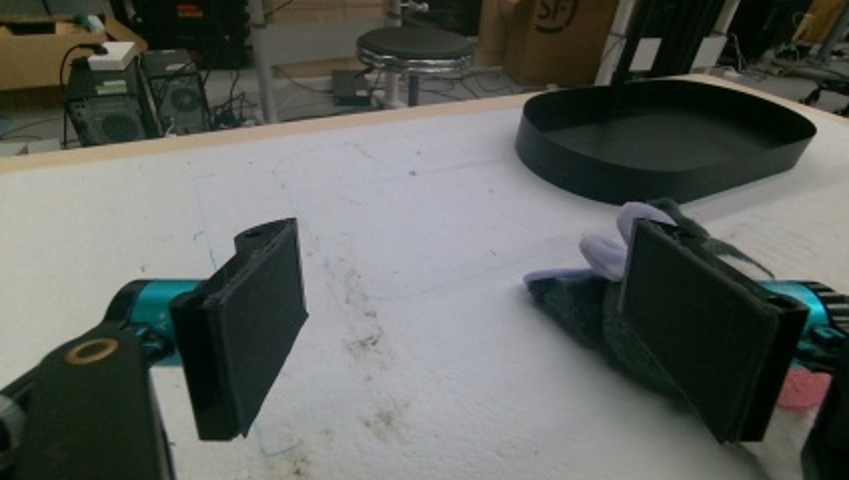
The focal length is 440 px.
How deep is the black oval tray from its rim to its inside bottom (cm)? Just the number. 2.9
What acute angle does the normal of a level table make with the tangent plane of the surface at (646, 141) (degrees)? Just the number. 89
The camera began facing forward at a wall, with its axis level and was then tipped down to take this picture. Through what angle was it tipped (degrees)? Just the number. 37
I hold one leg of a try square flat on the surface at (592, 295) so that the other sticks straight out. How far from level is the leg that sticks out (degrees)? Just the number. 38
